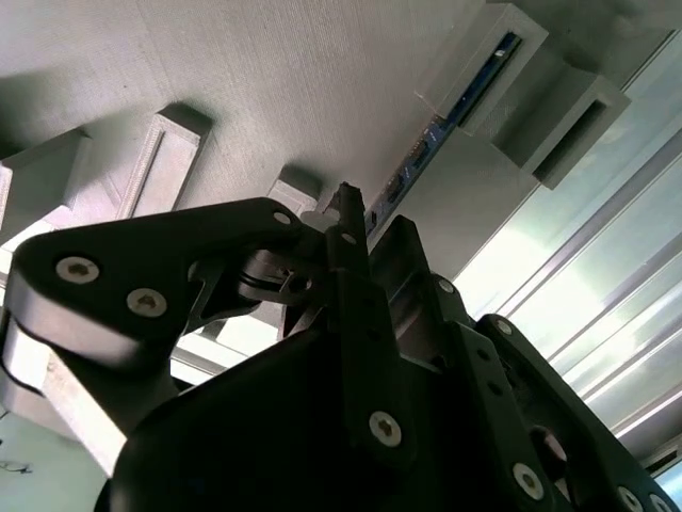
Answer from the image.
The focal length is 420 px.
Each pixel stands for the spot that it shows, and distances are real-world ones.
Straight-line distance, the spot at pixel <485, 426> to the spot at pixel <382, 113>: 0.114m.
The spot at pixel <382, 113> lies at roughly 0.154m from the camera.
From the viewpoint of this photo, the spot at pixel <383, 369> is 0.078m away.
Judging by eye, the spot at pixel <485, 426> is 0.075m from the camera.
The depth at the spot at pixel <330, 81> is 0.148m.
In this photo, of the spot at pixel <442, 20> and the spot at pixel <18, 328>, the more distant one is the spot at pixel <442, 20>.
